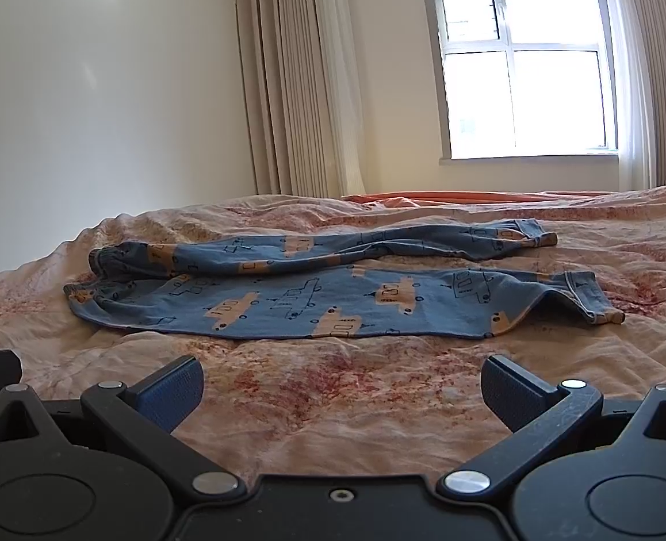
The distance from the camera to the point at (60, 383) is 12.9 inches.
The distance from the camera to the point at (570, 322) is 13.5 inches.
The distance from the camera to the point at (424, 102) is 108.3 inches.
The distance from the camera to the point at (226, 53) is 105.9 inches.
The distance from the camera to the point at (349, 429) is 10.4 inches.
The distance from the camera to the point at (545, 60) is 117.8 inches.
